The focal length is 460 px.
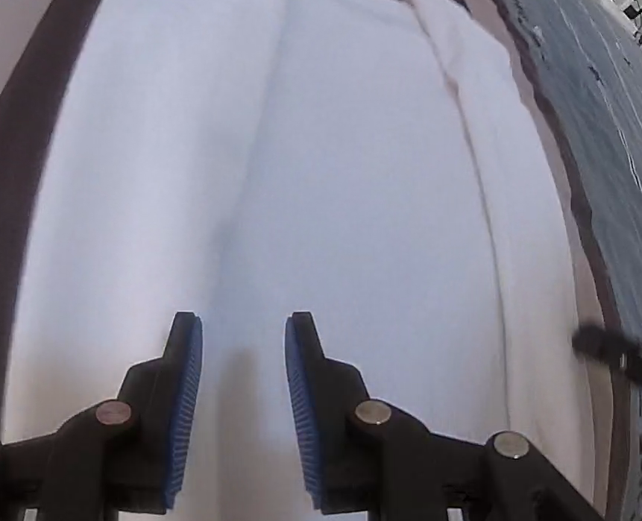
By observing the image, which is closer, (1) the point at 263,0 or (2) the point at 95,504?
(2) the point at 95,504

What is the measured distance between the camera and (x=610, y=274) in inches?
14.01

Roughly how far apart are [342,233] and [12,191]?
0.460ft

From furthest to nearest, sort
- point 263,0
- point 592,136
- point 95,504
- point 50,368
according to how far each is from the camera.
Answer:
point 592,136, point 263,0, point 50,368, point 95,504

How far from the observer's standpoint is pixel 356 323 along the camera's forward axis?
7.66 inches

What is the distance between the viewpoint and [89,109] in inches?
6.21

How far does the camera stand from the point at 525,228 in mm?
285

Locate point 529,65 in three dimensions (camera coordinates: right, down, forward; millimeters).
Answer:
(233, -197, 428)

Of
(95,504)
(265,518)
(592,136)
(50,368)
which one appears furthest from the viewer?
(592,136)

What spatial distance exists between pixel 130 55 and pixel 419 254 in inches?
6.56

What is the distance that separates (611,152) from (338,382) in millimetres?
555

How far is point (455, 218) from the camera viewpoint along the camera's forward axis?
253mm

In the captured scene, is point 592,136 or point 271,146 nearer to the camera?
point 271,146

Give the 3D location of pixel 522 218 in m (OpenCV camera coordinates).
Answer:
(0.136, -0.024, 0.288)

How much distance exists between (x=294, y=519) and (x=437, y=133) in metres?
0.227

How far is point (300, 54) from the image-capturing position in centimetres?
24.0

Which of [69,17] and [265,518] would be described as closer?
[265,518]

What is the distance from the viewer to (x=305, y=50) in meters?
0.243

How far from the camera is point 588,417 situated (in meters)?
0.262

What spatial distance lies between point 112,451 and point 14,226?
10.9cm

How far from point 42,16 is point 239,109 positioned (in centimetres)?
11.2

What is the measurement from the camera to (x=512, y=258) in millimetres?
267

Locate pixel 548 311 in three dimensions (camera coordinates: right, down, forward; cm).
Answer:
(14.6, 3.6, 26.9)
